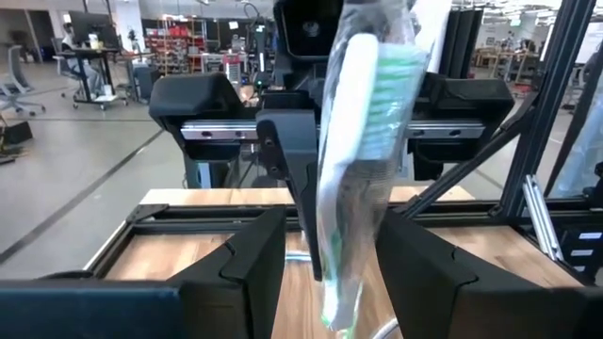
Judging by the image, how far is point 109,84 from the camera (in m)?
5.134

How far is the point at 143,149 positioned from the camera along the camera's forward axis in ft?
11.615

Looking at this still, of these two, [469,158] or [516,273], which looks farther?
[516,273]

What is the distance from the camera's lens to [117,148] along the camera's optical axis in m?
3.543

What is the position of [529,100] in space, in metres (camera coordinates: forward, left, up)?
(0.515, -0.387, 0.122)

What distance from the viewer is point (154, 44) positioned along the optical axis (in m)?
4.782

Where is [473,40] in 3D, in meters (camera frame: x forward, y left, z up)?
(4.342, -2.444, 1.898)

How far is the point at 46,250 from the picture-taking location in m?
1.837

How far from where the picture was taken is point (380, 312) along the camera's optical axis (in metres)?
0.406

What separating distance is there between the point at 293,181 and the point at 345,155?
6.8cm

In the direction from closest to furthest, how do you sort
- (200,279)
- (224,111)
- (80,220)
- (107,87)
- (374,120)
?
1. (200,279)
2. (374,120)
3. (224,111)
4. (80,220)
5. (107,87)

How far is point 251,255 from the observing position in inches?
2.71

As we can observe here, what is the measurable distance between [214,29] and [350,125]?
503.3cm

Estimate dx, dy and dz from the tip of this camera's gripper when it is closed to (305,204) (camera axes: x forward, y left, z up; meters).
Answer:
(0.036, 0.009, 0.003)

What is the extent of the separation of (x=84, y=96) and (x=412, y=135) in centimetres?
639.9

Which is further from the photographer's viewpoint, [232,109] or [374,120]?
[232,109]

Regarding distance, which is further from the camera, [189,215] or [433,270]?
[189,215]

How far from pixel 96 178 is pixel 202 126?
10.648 feet

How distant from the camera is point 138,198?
247.2 cm

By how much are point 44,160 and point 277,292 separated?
13.522ft

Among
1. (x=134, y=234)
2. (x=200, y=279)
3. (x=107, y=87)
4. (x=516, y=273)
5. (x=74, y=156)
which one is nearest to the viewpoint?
(x=200, y=279)

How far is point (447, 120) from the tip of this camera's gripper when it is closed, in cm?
10.4

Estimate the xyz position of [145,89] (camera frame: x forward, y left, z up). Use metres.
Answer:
(5.206, 2.710, 1.411)

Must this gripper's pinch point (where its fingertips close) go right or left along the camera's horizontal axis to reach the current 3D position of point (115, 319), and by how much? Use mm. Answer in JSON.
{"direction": "left", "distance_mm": 32}

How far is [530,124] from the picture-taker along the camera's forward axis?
20.71 inches

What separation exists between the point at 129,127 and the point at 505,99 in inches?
195.27

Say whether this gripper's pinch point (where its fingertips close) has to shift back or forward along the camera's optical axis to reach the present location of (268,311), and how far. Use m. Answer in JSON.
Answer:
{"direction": "back", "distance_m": 0.034}
